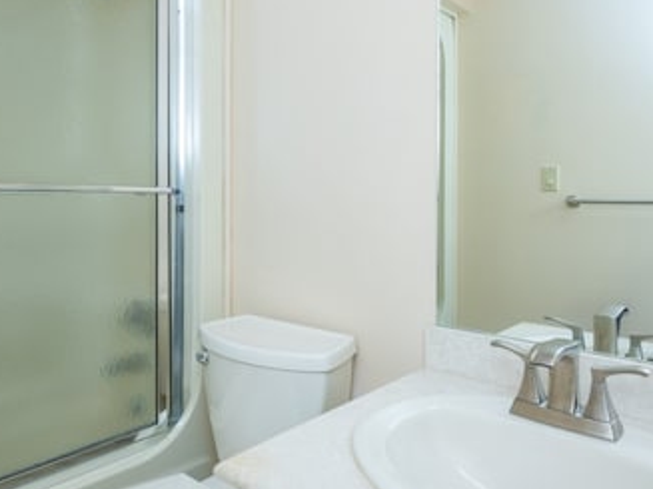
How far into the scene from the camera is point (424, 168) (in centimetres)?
117

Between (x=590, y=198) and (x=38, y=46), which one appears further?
(x=38, y=46)

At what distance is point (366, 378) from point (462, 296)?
14.0 inches

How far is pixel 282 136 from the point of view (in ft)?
4.83

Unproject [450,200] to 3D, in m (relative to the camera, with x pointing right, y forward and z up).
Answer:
(0.29, 1.15, 0.11)

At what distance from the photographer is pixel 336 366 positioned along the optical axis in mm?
1229

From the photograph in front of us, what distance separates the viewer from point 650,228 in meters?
0.91

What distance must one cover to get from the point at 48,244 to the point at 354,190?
37.2 inches

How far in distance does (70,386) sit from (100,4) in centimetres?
120

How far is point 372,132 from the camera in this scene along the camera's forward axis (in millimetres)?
1255

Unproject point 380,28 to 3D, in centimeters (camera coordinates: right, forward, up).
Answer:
(14, 121, 55)

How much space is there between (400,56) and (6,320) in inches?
52.5

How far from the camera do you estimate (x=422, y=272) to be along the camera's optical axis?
1189 millimetres

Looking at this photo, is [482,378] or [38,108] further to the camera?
[38,108]

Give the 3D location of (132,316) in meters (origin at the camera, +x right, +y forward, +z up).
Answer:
(-0.62, 1.59, -0.23)

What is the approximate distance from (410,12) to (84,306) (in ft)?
4.24

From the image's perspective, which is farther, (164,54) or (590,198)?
(164,54)

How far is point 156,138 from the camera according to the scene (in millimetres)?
1543

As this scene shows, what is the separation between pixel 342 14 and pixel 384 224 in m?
0.58

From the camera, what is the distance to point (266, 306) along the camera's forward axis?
61.1 inches

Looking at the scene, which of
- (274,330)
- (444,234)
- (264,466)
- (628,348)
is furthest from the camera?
(274,330)

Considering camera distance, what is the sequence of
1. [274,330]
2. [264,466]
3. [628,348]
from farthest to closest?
[274,330] → [628,348] → [264,466]

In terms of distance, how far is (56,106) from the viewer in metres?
1.50
